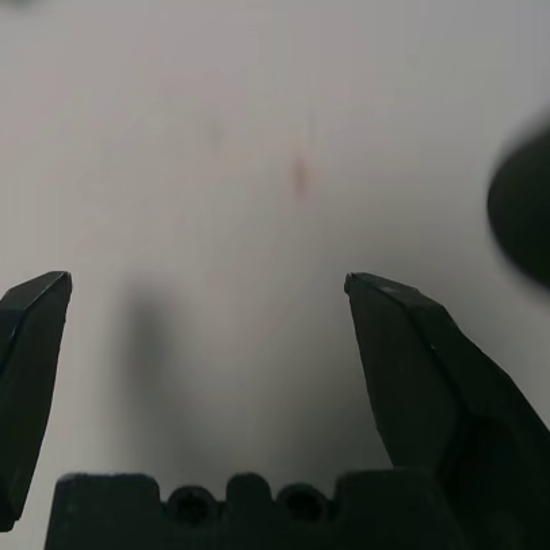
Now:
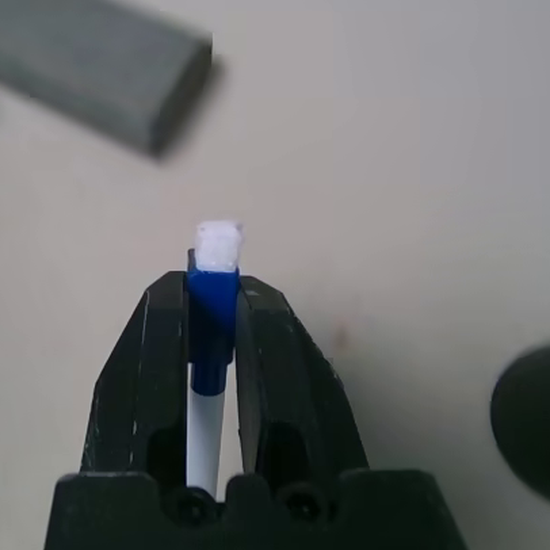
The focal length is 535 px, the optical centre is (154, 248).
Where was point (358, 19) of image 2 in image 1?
out of view
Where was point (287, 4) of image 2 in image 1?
out of view
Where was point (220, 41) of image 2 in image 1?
out of view
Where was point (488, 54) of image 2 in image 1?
out of view
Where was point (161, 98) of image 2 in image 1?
out of view
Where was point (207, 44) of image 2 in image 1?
out of view
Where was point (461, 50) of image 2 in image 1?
out of view
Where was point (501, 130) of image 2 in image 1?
out of view
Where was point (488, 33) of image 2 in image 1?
out of view
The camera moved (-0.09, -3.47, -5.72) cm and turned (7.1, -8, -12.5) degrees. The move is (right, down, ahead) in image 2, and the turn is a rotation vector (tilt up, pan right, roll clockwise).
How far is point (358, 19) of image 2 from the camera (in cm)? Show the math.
Match in image 1: out of view, so can't triangulate
Estimated depth ≈ 25.5 cm
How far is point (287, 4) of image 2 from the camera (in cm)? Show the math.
Match in image 1: out of view, so can't triangulate
Estimated depth ≈ 26.2 cm
